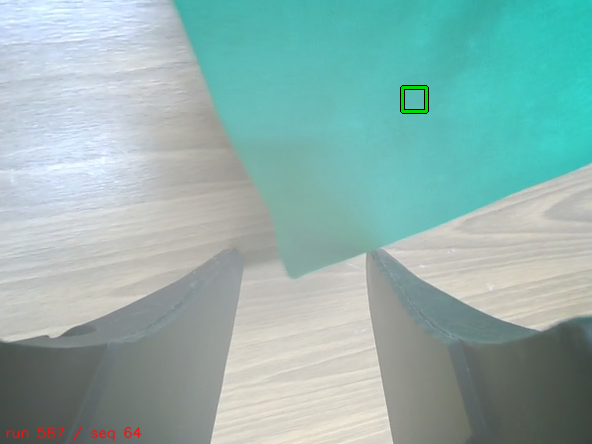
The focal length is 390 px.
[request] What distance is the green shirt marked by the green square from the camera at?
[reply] 0.136 meters
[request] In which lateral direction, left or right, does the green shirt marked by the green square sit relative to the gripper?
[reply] right
